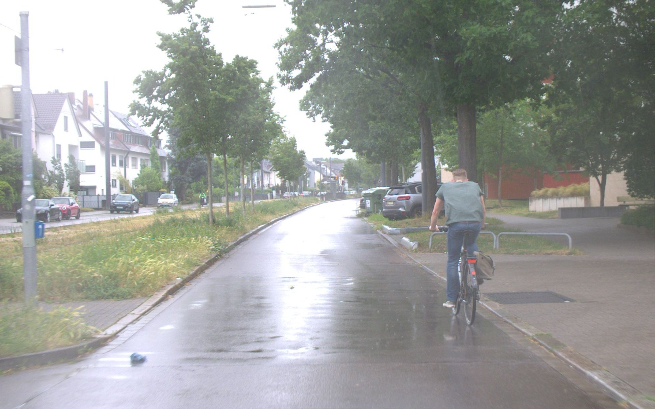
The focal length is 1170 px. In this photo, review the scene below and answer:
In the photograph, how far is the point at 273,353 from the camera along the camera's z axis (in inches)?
421

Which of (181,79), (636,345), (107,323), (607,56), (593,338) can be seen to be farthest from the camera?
(181,79)

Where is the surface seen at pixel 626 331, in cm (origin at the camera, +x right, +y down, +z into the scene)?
(307, 132, 1190)

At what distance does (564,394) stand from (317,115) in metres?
57.7

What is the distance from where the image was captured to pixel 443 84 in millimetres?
29184

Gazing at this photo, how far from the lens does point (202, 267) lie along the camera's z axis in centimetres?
2088

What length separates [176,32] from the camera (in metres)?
35.4

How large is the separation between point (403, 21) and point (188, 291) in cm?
1116

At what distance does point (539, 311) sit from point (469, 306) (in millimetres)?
1447

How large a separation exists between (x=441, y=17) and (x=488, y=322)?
21.0m

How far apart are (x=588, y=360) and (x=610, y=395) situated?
1340 mm

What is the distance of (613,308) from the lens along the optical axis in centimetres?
1389

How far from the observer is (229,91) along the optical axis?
1407 inches

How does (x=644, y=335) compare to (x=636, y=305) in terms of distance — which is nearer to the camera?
(x=644, y=335)

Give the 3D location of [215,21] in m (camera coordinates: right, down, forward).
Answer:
(-3.31, -5.34, 35.18)

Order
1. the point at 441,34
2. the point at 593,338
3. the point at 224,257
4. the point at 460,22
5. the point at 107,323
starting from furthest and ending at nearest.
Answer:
the point at 441,34 > the point at 460,22 > the point at 224,257 > the point at 107,323 > the point at 593,338

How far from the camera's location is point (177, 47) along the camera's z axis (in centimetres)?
3429

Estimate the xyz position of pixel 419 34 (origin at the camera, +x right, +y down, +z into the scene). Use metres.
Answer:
(2.39, -4.16, 29.57)

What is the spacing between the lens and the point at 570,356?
1013 cm

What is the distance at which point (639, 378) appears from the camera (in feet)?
29.8

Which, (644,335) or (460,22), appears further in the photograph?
(460,22)

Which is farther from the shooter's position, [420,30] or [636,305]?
[420,30]

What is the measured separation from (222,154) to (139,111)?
2897 millimetres
